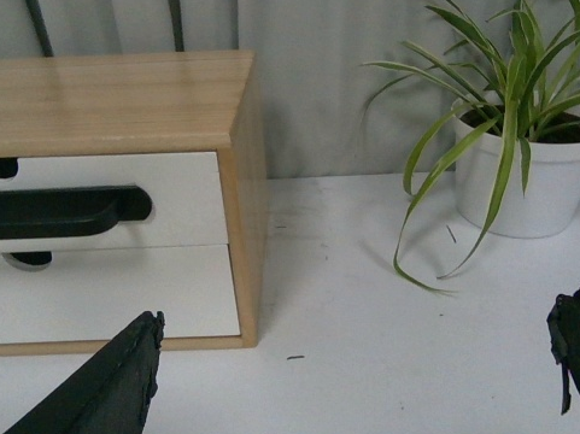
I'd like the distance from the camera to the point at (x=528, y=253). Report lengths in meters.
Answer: 0.550
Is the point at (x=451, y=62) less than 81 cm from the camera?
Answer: yes
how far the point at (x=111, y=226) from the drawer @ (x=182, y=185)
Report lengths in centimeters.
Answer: 5.7
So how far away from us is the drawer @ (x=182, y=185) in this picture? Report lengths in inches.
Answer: 13.6
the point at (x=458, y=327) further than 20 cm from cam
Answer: yes
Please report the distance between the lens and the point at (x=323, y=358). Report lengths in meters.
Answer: 0.432
